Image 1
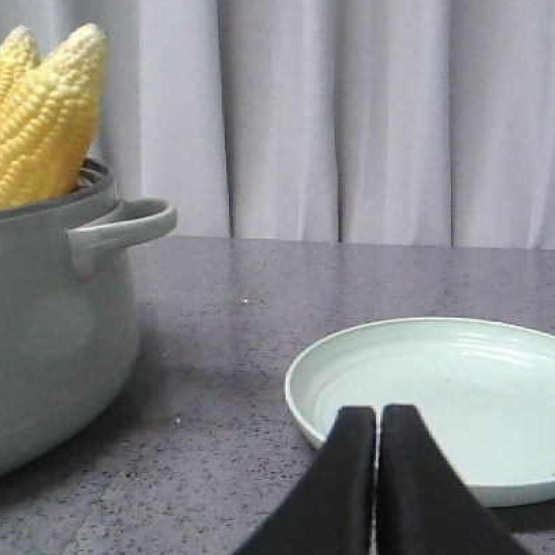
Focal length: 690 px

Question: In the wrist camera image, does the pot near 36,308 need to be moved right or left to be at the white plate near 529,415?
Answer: right

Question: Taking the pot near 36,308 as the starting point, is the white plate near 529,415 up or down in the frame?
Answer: down

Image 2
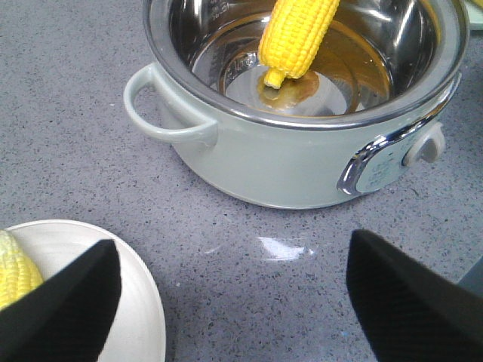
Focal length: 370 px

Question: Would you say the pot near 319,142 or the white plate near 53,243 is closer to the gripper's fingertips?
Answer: the pot

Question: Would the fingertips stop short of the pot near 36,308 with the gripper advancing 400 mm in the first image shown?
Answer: no

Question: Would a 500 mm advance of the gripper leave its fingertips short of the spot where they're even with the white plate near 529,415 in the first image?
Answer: no

